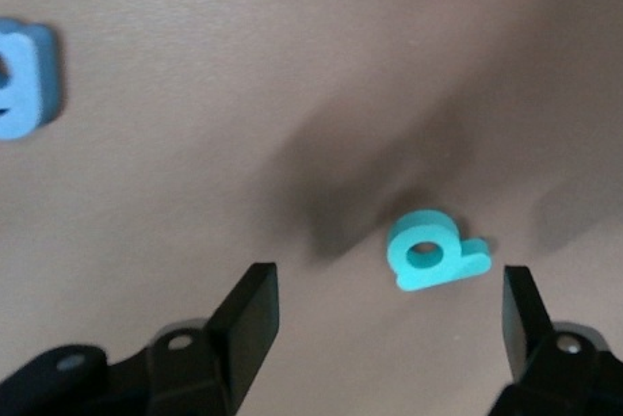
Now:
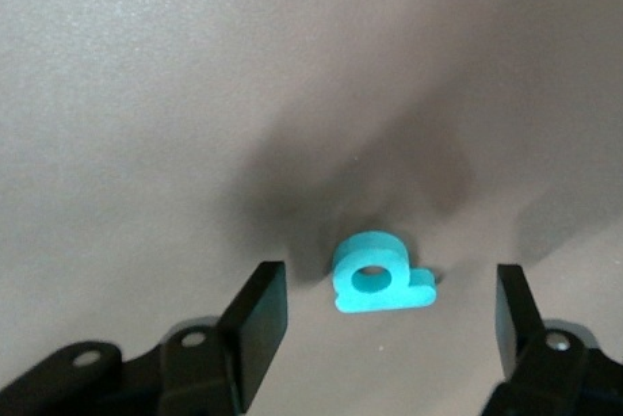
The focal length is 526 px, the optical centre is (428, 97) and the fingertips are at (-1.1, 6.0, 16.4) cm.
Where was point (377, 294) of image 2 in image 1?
[433, 269]
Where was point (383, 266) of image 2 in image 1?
[434, 242]
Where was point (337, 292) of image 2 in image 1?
[394, 270]
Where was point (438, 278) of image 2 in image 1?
[492, 246]
